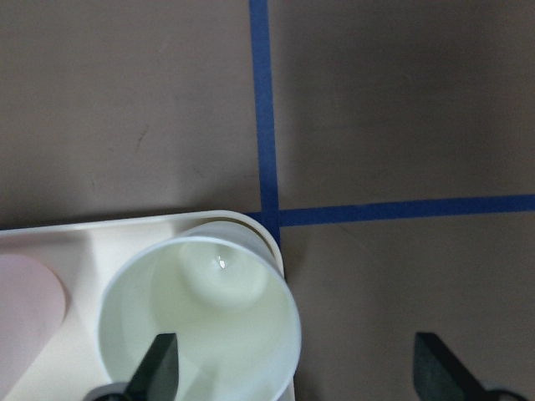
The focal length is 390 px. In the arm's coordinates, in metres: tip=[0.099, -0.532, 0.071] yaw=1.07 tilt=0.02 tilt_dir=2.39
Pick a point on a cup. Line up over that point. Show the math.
Cup: at (209, 286)
Spot straight below the gripper: (290, 286)
Error right in the picture ≈ -0.047 m
Error up in the picture ≈ 0.003 m
Picture right, in the arm's axes = (cos(yaw), sin(yaw)) = (cos(1.07), sin(1.07)) = (0.480, 0.877)
Picture up, in the arm's axes = (-sin(yaw), cos(yaw)) = (-0.877, 0.480)
Move = error right · picture right + error up · picture up = -0.047 · (0.480, 0.877) + 0.003 · (-0.877, 0.480) = (-0.025, -0.040) m
Target = tip + move = (0.099, -0.532) + (-0.025, -0.040) = (0.074, -0.572) m
Distance to move = √((-0.025)² + (-0.040)²) = 0.047 m
Already lined up (within 0.02 m)? 0.047 ≥ 0.02, so no
